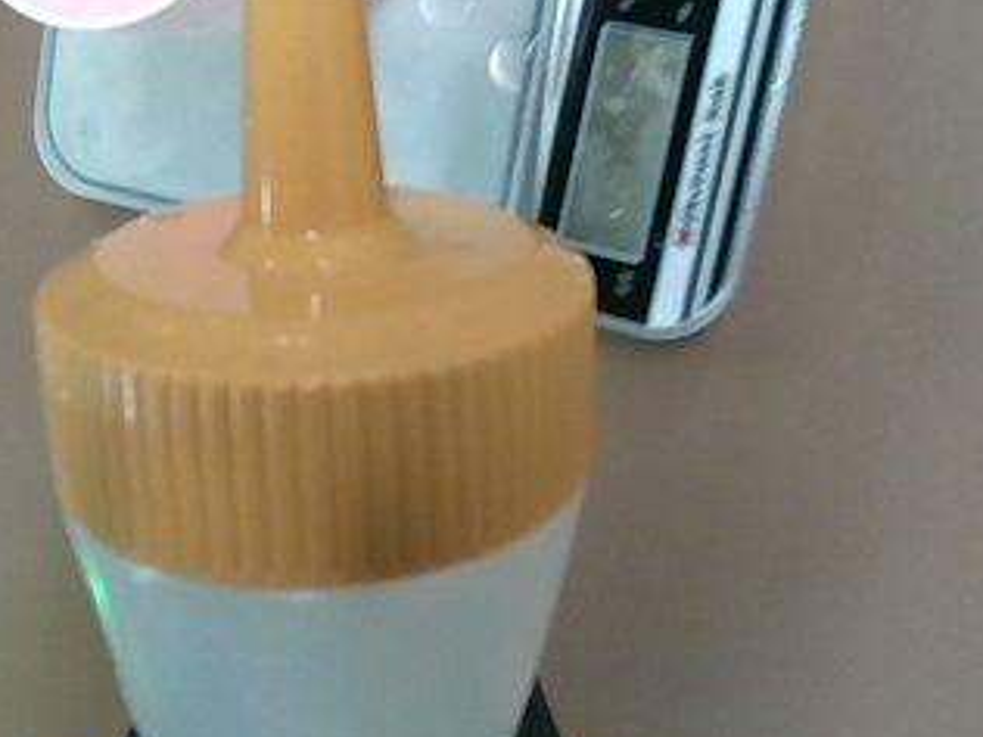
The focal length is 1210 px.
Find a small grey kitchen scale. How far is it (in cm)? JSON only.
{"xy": [583, 23], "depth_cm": 28.9}
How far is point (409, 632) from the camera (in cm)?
9.4
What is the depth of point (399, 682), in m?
0.097
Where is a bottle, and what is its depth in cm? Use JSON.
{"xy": [321, 374], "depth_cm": 8.4}
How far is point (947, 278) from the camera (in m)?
0.284
